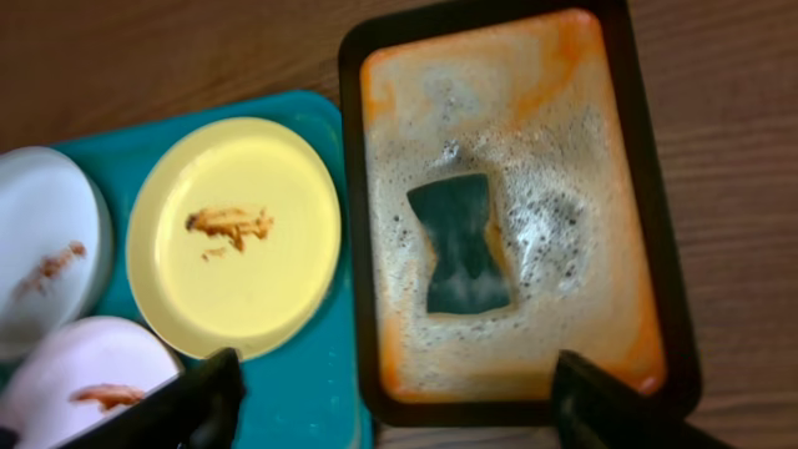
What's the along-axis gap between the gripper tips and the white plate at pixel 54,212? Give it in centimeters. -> 27.5 cm or so.
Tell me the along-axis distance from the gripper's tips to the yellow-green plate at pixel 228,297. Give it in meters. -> That'd be 0.194 m.
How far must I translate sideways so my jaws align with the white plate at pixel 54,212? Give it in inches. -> Approximately 12.8 in to the left.
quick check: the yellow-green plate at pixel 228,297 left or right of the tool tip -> Going by the photo, left.
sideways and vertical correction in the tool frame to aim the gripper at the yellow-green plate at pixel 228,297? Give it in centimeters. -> Move the gripper 13.4 cm to the left and 11.6 cm down.
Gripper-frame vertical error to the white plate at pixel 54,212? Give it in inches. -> In the gripper's own frame, the vertical correction needed to align with the white plate at pixel 54,212 is 3.1 in down.
